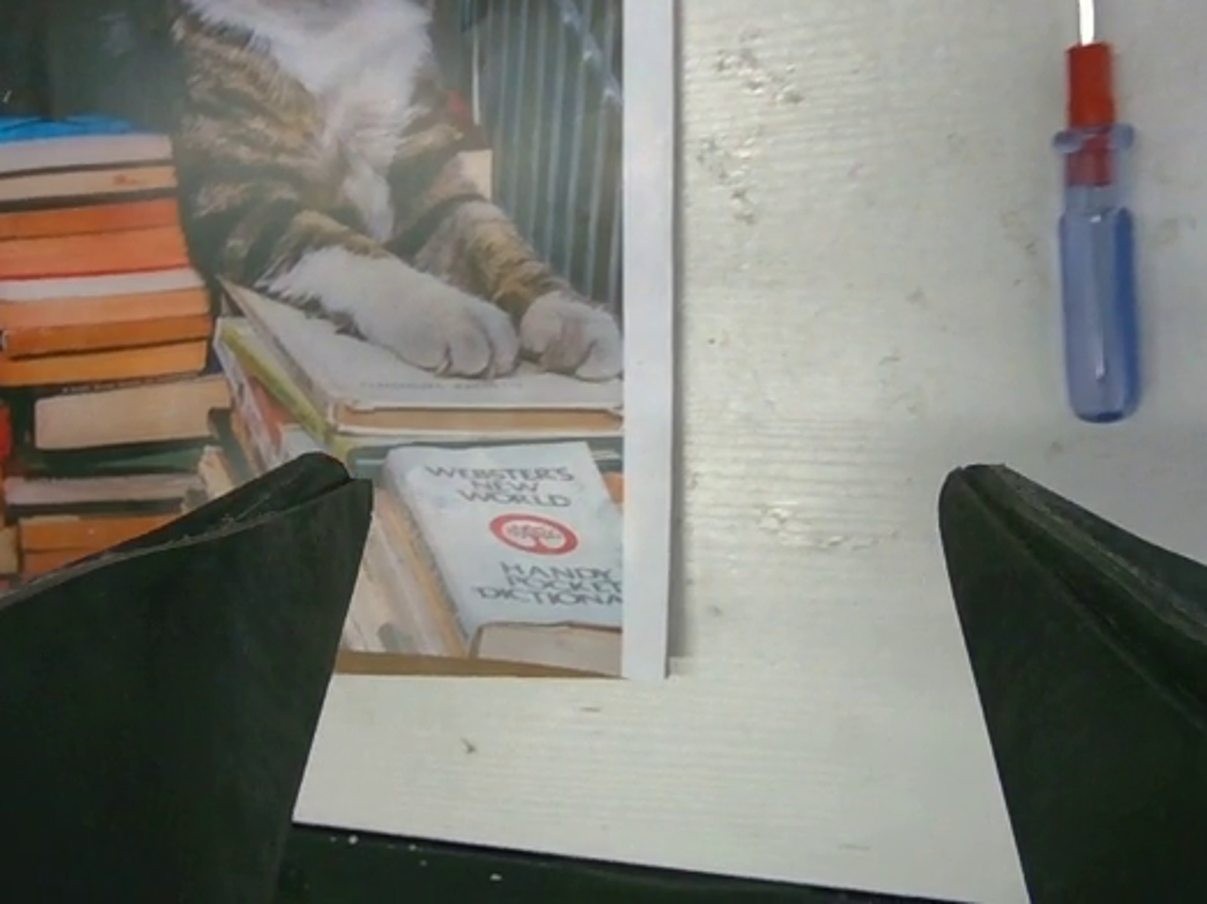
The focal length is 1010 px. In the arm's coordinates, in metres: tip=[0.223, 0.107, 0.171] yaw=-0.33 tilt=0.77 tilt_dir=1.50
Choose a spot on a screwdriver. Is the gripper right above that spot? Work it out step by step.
Screwdriver: pixel (1094, 227)
Going straight down, the gripper lands at: (789, 336)
Error right in the image ≈ 0.084 m
Error up in the image ≈ 0.034 m
Image right, in the arm's axes = (cos(yaw), sin(yaw)) = (cos(-0.33), sin(-0.33)) = (0.946, -0.324)
Image up, in the arm's axes = (-sin(yaw), cos(yaw)) = (0.324, 0.946)
Move = error right * image right + error up * image up = 0.084 * (0.946, -0.324) + 0.034 * (0.324, 0.946) = (0.090, 0.005) m
Goal = tip + move = (0.223, 0.107) + (0.090, 0.005) = (0.313, 0.112) m
Distance to move = sqrt(0.090^2 + 0.005^2) = 0.090 m
Lined up (within 0.02 m)? 0.090 >= 0.02, so no
